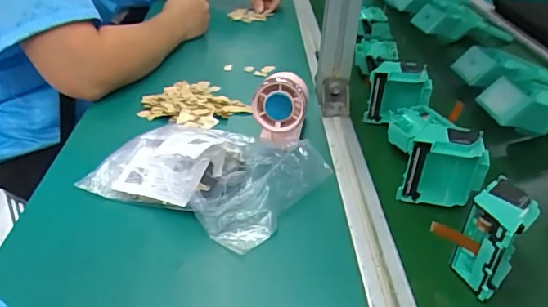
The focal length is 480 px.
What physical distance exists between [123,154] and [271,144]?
15.4cm

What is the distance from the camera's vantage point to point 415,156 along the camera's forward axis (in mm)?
473

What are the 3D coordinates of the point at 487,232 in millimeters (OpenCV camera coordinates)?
(167, 62, 376)

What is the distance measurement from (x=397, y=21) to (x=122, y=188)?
0.710m

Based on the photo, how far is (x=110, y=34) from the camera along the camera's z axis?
62.8 cm

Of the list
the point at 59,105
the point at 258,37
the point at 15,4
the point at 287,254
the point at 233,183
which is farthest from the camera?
the point at 258,37

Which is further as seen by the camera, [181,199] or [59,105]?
[59,105]

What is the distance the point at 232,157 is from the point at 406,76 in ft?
0.835

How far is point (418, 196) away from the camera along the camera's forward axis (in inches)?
19.74

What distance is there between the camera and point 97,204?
46.1 centimetres

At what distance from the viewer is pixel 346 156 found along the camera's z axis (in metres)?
0.552

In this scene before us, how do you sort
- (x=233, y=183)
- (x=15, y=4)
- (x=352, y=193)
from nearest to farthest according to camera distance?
(x=233, y=183) → (x=352, y=193) → (x=15, y=4)

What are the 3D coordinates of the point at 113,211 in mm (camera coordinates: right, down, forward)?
(-151, 54, 453)

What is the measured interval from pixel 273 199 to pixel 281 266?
2.87 inches

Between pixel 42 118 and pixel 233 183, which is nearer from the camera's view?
pixel 233 183

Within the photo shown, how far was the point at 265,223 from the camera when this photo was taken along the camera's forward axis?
1.398 feet

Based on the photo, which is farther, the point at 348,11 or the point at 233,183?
the point at 348,11

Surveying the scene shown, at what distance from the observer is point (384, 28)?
3.116ft

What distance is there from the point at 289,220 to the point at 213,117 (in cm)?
21.5

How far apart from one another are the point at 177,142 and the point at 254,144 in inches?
3.32

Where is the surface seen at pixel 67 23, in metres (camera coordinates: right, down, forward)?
(-0.249, -0.157, 0.581)

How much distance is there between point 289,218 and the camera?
1.456ft

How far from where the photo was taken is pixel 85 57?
0.580m
